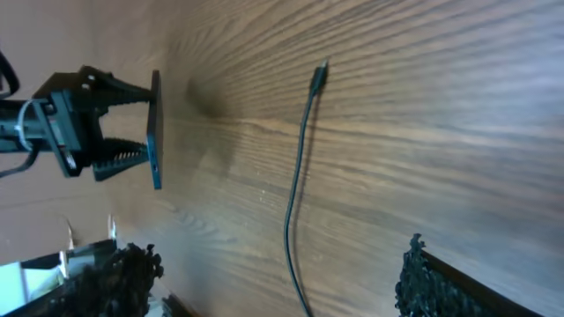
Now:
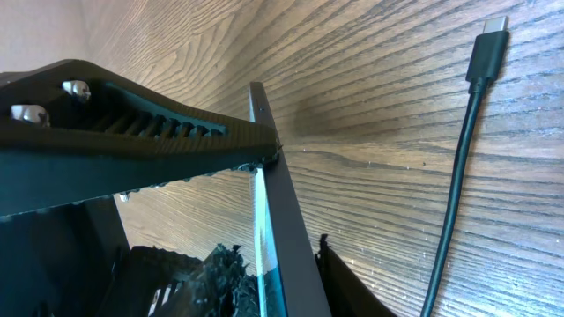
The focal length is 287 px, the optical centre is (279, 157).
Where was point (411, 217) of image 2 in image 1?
[289, 162]
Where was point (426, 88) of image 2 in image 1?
[298, 91]
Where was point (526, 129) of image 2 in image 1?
[332, 115]
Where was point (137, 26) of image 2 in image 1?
[140, 18]
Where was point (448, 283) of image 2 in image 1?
[302, 198]
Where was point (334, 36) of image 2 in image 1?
[262, 55]
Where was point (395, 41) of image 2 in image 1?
[287, 63]
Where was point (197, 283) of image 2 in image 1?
on the gripper
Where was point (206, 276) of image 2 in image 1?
on the gripper
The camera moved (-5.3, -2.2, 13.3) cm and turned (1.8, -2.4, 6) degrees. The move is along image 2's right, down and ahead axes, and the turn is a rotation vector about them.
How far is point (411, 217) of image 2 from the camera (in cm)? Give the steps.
Same point in image 1: (289, 162)
Lens distortion: small
Without the rotation = (289, 162) rotated by (-1.8, 2.4, -6) degrees = (302, 169)
Parallax in x = 302 - 411 = -109 px
Pixels from centre = 302 - 279 = 23 px
Depth = (focal length * move right - pixels from centre * move ahead) / parallax = (287 * (-5.3) - 23 * 13.3) / (-109) = (-1521.1 - 305.9) / (-109) = -1827 / (-109) = 16.8 cm
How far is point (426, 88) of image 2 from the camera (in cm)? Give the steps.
Same point in image 1: (298, 91)
Lens distortion: small
Without the rotation = (298, 91) rotated by (-1.8, 2.4, -6) degrees = (303, 98)
Parallax in x = 303 - 426 = -123 px
Pixels from centre = 303 - 279 = 24 px
Depth = (focal length * move right - pixels from centre * move ahead) / parallax = (287 * (-5.3) - 24 * 13.3) / (-123) = (-1521.1 - 319.2) / (-123) = -1840.3 / (-123) = 15.0 cm
